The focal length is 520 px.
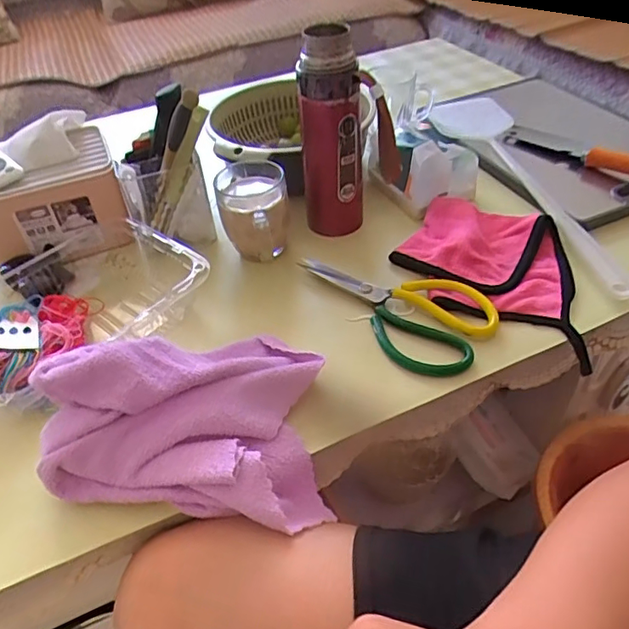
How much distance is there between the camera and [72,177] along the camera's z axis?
0.57 meters

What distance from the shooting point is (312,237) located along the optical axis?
0.62 metres

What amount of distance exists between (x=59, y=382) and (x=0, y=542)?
0.417ft

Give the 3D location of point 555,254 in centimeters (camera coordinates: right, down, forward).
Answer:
(25.6, -6.4, 55.4)

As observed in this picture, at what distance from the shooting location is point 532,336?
48.7 cm

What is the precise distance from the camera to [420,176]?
60.7 centimetres

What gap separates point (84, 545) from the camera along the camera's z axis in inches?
14.76

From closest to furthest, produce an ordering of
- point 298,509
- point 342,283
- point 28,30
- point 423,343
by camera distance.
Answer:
point 298,509
point 423,343
point 342,283
point 28,30

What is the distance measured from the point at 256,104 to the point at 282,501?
647mm

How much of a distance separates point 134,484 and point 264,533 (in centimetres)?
10.2

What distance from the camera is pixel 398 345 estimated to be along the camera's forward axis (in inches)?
19.12

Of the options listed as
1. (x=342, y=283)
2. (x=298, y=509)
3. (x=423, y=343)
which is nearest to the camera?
(x=298, y=509)

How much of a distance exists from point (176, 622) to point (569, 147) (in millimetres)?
722

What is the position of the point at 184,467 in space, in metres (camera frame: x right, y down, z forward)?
(-0.095, 0.112, 0.382)

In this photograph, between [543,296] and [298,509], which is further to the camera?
[543,296]

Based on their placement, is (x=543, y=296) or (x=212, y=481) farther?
(x=543, y=296)

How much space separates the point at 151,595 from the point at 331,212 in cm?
41.8

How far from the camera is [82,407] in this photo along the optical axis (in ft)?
1.27

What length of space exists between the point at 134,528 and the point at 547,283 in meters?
0.44

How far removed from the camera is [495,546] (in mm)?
419

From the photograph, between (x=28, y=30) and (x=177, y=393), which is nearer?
(x=177, y=393)

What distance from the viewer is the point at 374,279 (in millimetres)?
588

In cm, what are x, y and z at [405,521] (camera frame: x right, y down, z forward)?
(13.4, 30.4, 76.7)
